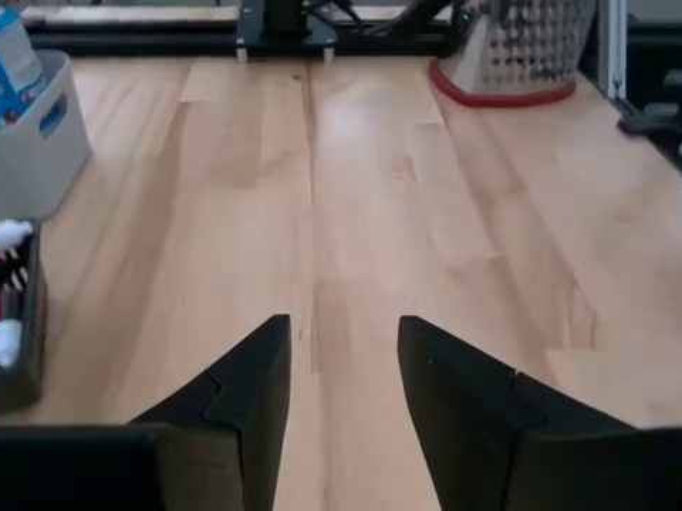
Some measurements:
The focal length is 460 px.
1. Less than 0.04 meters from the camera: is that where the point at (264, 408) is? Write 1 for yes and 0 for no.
0
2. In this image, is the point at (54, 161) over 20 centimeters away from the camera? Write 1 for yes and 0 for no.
1
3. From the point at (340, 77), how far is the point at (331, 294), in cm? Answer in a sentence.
distance from the point at (340, 77) to the point at (331, 294) is roughly 33.1 centimeters
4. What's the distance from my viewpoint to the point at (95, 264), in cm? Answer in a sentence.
The distance between the lens and the point at (95, 264) is 31.5 centimeters.
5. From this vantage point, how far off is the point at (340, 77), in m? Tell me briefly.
The depth of the point at (340, 77) is 0.543 meters.
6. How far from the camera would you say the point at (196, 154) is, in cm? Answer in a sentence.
In camera coordinates, the point at (196, 154) has a depth of 41.9 centimeters.
